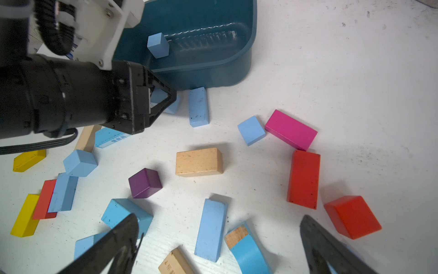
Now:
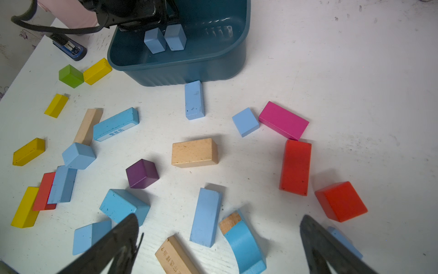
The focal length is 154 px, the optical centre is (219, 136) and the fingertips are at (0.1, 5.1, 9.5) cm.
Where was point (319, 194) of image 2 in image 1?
[329, 207]
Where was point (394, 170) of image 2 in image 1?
[407, 184]
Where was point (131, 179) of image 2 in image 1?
[133, 188]
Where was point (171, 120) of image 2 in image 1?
[174, 127]
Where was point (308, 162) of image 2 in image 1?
[318, 173]
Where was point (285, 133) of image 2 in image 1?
[292, 143]
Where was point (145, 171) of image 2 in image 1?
[148, 181]
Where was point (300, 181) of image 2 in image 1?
[309, 194]
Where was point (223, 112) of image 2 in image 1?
[228, 120]
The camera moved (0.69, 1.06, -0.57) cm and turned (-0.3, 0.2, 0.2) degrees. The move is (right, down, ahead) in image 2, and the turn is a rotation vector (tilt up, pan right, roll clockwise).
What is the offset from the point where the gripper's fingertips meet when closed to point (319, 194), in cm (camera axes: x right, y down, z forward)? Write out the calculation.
Match in image 1: (329, 207)
Lens distortion: small
Without the rotation = (329, 207) rotated by (0.3, -0.2, -0.2) degrees = (328, 205)
Parallax in y = 205 - 194 = 11 px
Pixels from centre = 205 - 136 = 69 px
Depth = (focal length * move down - pixels from centre * move ahead) / parallax = (154 * 1.06 - 69 * (-0.57)) / 11 = (163.24 - (-39.33)) / 11 = 202.57 / 11 = 18.4 cm
Right of the camera ~ 12.0 cm
Down from the camera ~ 6.5 cm
Offset = (right, down, depth) - fingertips = (12.0, 6.5, 18.4) - (0.1, 5.1, 9.5) = (11.9, 1.4, 8.9) cm
Between the fingers? no
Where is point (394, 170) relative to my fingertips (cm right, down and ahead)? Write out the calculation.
Match in image 1: (407, 184)
Lens distortion: small
Without the rotation = (407, 184) rotated by (0.3, -0.2, -0.2) degrees = (406, 182)
Parallax in x = 406 - 394 = 12 px
Pixels from centre = 406 - 219 = 187 px
Depth = (focal length * move right - pixels from centre * move ahead) / parallax = (154 * 0.69 - 187 * (-0.57)) / 12 = (106.26 - (-106.59)) / 12 = 212.85 / 12 = 17.7 cm
Right of the camera ~ 20.2 cm
Down from the camera ~ 3.7 cm
Offset = (right, down, depth) - fingertips = (20.2, 3.7, 17.7) - (0.1, 5.1, 9.5) = (20.1, -1.4, 8.2) cm
Between the fingers? no
